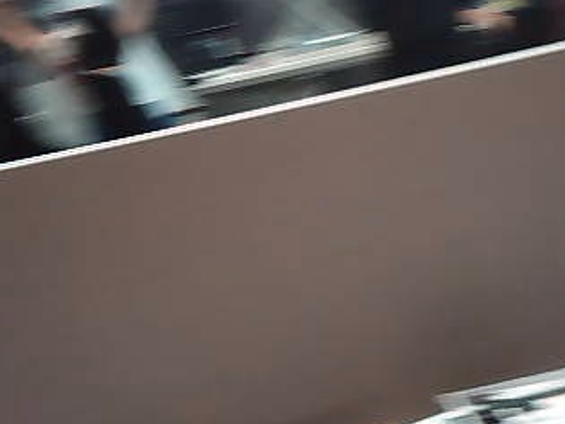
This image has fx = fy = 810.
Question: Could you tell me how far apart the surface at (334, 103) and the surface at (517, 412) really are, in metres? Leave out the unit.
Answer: 0.299

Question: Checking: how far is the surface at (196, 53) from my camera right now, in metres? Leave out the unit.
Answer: 3.628

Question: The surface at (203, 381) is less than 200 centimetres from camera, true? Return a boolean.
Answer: true

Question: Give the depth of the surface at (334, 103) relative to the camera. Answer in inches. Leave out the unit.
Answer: 26.4

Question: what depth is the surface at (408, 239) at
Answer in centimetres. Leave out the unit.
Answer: 72.2

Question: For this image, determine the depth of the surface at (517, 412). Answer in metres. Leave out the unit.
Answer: 0.675

